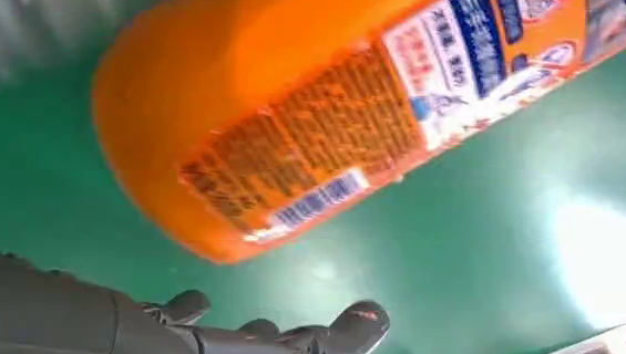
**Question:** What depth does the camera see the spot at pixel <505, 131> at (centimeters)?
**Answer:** 26.6 cm

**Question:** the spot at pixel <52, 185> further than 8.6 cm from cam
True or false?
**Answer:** true

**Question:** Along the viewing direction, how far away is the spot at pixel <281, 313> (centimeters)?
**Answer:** 37.1 cm

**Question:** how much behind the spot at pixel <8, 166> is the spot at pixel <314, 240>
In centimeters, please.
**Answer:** 11.7 cm

